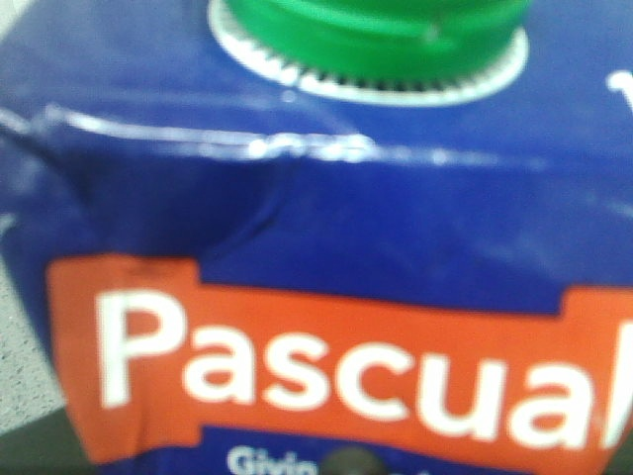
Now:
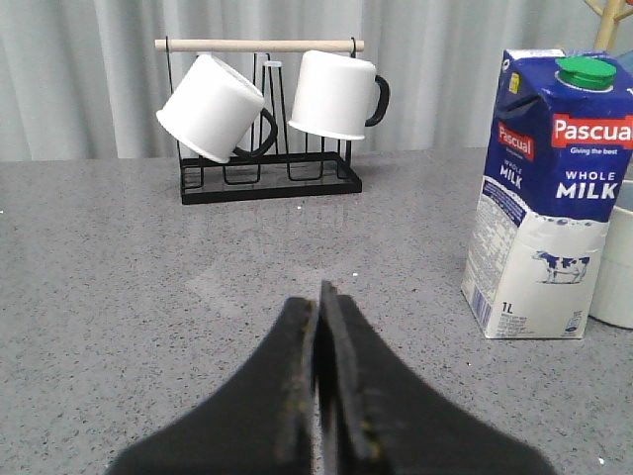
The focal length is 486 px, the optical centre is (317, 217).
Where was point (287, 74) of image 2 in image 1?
out of view
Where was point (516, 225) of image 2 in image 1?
out of view
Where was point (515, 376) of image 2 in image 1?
out of view
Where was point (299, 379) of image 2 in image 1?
on the gripper
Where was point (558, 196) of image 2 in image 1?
out of view
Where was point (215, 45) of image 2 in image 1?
out of view
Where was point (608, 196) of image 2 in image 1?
out of view
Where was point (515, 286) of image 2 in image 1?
out of view
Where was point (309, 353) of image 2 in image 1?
on the gripper
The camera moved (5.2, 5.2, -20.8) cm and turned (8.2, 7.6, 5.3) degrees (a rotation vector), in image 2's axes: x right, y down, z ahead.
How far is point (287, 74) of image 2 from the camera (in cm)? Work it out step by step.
Match in image 1: out of view, so can't triangulate
Depth ≈ 62.6 cm
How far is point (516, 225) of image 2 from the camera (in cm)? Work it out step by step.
Match in image 1: out of view, so can't triangulate
Depth ≈ 33.9 cm
